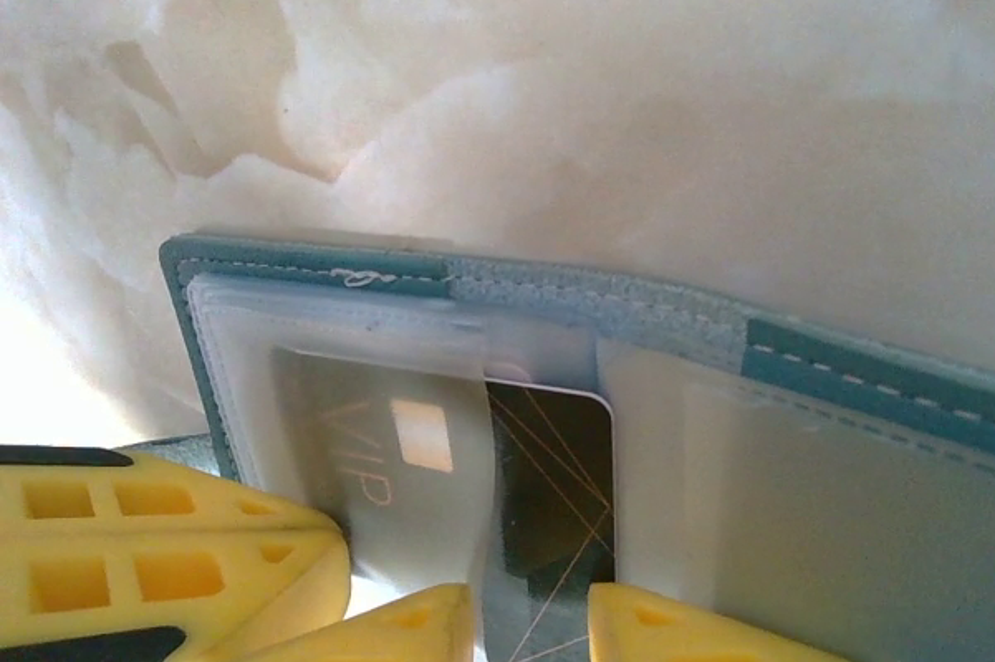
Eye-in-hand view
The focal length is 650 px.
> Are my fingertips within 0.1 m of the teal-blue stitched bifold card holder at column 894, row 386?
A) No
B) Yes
B
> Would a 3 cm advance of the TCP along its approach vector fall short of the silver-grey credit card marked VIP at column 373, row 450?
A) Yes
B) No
B
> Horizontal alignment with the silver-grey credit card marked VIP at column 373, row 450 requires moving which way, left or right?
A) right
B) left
B
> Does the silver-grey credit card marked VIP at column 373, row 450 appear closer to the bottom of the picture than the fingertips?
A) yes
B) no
B
